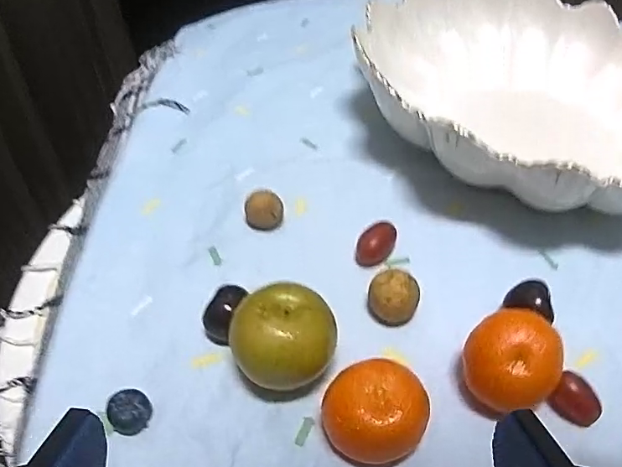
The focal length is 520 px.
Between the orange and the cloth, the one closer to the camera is the orange.
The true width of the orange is 0.044m.
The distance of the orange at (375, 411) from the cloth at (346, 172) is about 0.182m.
